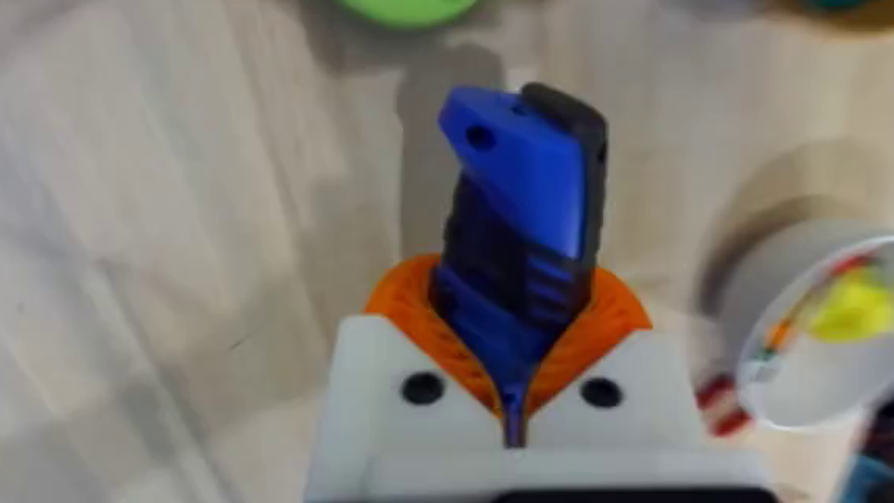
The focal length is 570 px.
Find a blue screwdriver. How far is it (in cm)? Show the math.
Pixel: (519, 203)
Endpoints: (442, 261), (593, 267)
Apparent size = √((593 − 442)² + (267 − 261)²) = 151 px
Actual size ≈ 4.5 cm
Depth = focal length × actual size ÷ apparent size = 570 × 4.5 ÷ 151 = 17.0 cm
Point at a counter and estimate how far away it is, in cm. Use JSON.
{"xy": [147, 203], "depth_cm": 26.9}
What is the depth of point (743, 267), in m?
0.365
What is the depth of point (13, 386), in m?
0.296
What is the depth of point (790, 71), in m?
0.334
